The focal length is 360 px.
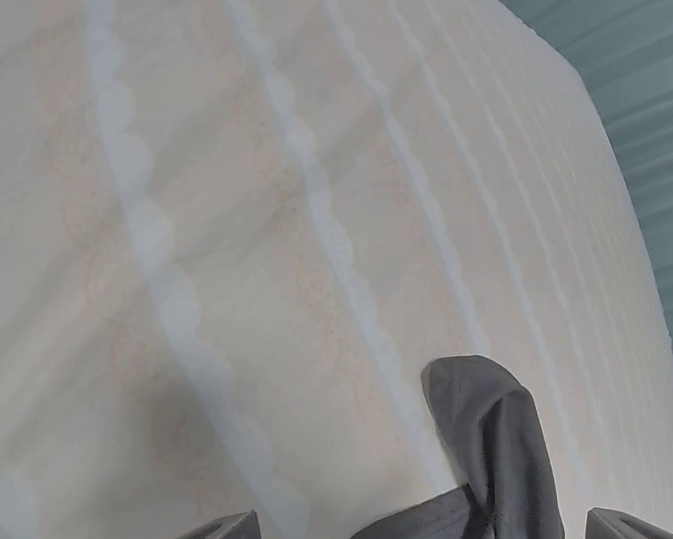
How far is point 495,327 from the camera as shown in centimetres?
21.9

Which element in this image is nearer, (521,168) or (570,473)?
(570,473)

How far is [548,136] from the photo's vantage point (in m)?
0.430

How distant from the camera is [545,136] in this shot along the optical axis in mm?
422

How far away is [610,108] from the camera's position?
3.527 feet

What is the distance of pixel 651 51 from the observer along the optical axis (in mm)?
905

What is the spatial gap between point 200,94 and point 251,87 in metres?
0.027

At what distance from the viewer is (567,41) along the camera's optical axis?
45.31 inches

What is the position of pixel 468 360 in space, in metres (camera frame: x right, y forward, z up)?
(0.066, 0.168, -0.045)

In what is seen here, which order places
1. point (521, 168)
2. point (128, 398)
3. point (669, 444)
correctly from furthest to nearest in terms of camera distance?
point (669, 444)
point (521, 168)
point (128, 398)

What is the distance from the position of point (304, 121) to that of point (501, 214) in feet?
0.571

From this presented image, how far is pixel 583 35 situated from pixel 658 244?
884mm

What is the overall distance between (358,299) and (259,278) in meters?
0.047

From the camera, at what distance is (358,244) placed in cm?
17.6

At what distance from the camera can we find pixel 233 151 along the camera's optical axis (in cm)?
15.5

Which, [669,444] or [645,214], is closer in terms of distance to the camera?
[669,444]

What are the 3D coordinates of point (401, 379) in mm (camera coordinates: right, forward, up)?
(30, 164, -52)

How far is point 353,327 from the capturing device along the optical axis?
159mm

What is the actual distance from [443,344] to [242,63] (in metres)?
0.178

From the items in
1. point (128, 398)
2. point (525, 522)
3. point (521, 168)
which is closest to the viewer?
point (128, 398)

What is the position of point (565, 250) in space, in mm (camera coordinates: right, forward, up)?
(243, 337, 30)

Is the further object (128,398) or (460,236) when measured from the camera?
(460,236)

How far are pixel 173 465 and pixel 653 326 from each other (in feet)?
3.056
